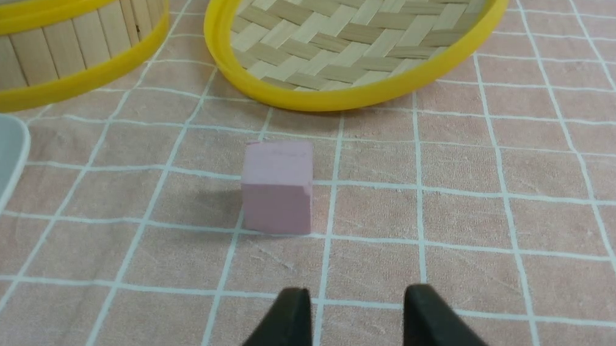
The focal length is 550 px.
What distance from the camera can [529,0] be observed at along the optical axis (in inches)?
19.35

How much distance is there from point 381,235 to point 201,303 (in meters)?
0.10

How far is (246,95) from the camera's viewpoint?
378mm

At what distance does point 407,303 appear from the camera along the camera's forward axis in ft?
0.35

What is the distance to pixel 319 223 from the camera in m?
0.29

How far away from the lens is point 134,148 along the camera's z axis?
338 mm

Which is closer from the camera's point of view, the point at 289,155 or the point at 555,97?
the point at 289,155

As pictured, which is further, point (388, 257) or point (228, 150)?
point (228, 150)

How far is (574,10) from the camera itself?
47.5 centimetres

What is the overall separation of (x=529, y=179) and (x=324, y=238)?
12.7cm

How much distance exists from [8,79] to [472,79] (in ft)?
1.01

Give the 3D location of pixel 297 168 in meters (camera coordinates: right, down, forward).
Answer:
(-0.005, -0.002, 0.271)

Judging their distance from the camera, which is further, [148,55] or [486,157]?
[148,55]

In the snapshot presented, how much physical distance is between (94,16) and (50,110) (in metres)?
0.07

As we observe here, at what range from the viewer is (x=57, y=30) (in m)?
0.35

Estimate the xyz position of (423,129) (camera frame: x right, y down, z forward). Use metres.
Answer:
(0.074, -0.028, 0.350)

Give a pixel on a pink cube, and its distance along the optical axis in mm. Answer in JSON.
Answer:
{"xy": [278, 187], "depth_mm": 263}

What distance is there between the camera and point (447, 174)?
31.7 cm
